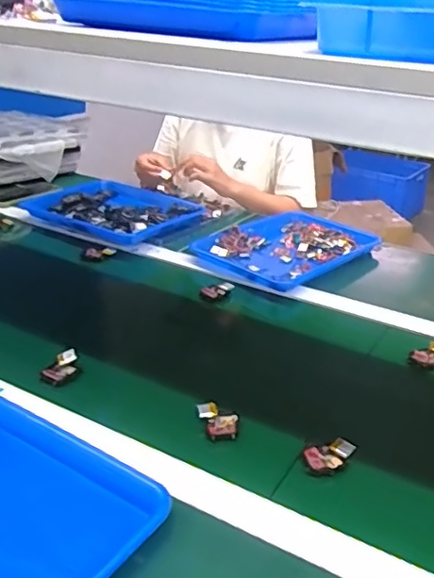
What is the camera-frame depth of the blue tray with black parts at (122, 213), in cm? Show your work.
Edge pixels: (18, 204), (204, 215)
Real size across the view: about 41.2 cm
Apparent size = sqrt((204 - 18)^2 + (215 - 204)^2) = 186 px
Focal length: about 570 px
Depth = focal length * real size / apparent size = 570 * 41.2 / 186 = 126.3 cm
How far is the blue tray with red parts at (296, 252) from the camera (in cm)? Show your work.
Edge pixels: (189, 251), (380, 240)
Real size across the view: about 38.0 cm
Apparent size = sqrt((380 - 189)^2 + (251 - 240)^2) = 191 px
Depth = focal length * real size / apparent size = 570 * 38.0 / 191 = 113.4 cm
